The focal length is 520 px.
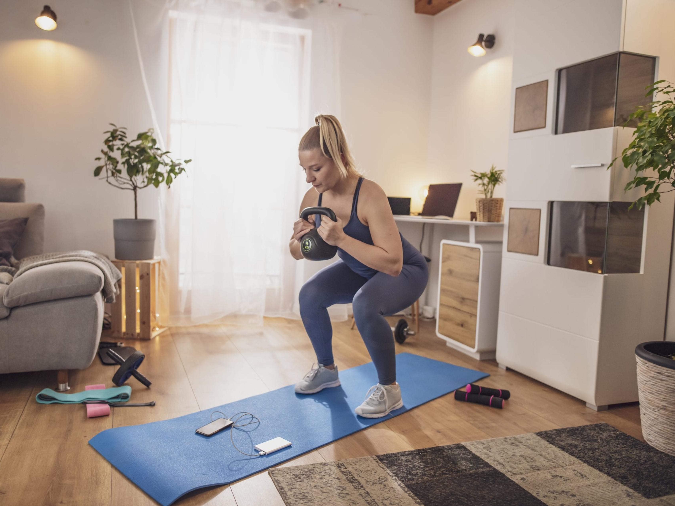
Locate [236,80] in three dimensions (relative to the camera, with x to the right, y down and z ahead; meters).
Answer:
(-0.70, -1.19, 3.57)

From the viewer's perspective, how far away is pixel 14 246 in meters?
2.70

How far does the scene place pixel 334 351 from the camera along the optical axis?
3.03 metres

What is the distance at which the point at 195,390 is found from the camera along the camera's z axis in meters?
2.31

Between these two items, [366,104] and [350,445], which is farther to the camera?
[366,104]

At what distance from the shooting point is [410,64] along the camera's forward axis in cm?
421

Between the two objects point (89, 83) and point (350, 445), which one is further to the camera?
point (89, 83)

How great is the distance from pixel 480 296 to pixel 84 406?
2.02 m

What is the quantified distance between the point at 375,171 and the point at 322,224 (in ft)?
7.46

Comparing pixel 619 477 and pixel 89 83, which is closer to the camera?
pixel 619 477

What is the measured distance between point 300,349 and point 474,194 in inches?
65.1

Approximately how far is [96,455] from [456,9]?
3771 millimetres

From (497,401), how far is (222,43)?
2.82m

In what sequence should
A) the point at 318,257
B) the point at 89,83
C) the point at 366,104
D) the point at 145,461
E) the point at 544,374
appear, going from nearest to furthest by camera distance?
the point at 145,461, the point at 318,257, the point at 544,374, the point at 89,83, the point at 366,104

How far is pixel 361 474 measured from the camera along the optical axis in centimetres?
162

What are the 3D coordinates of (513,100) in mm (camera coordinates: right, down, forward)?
(918, -797, 2743)

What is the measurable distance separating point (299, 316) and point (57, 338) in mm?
1853

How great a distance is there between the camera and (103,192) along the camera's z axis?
3408 mm

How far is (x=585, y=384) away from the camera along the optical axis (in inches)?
89.7

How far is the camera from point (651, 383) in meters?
1.90

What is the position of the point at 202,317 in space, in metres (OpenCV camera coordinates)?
(-0.92, 0.44, 3.51)

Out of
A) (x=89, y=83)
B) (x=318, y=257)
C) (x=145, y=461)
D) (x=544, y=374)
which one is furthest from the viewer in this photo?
(x=89, y=83)

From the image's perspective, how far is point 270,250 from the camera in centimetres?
374
